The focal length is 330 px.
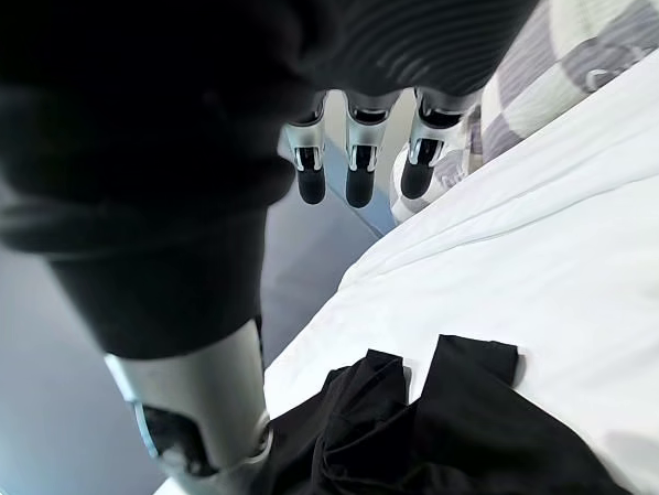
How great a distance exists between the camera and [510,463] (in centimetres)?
14.1

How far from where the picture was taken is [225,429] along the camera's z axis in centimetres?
7.2

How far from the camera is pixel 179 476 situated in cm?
7.4

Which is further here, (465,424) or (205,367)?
(465,424)

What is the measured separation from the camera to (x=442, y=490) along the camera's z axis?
5.71 inches

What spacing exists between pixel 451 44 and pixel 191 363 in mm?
81

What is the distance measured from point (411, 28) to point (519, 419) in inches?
6.71

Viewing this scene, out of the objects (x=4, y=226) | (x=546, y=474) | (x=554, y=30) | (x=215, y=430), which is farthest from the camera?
(x=554, y=30)

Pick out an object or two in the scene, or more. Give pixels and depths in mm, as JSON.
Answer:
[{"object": "checked pillow", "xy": [596, 38], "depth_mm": 472}, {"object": "black garment", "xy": [442, 439], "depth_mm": 171}]

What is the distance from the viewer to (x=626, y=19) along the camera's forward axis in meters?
0.430

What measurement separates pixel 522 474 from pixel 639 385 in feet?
0.211

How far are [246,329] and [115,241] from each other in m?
0.030

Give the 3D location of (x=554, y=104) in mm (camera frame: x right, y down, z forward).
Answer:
(360, -228, 550)

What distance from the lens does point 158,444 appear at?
71mm

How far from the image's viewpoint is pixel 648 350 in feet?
0.489

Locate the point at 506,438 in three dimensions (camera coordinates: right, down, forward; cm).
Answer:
(8.2, 8.8, 15.0)

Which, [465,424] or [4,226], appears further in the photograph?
[465,424]

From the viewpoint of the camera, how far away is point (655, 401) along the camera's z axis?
132mm
